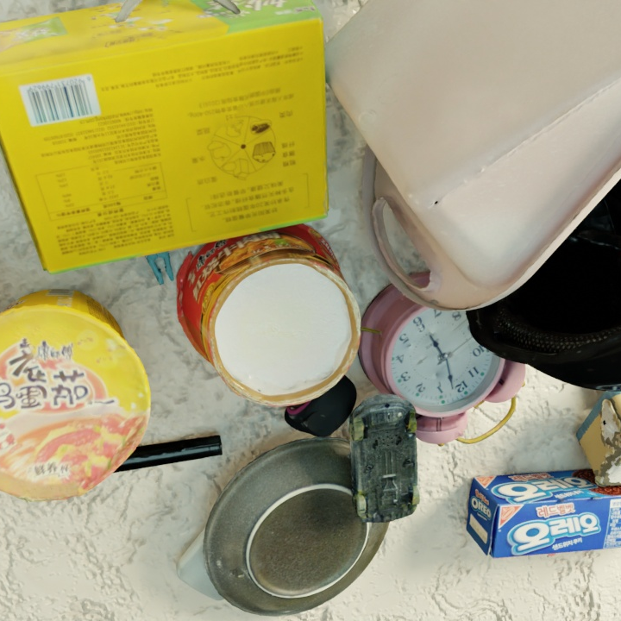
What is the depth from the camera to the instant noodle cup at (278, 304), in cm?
59.3
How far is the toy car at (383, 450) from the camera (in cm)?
64.0
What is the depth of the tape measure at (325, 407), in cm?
64.6
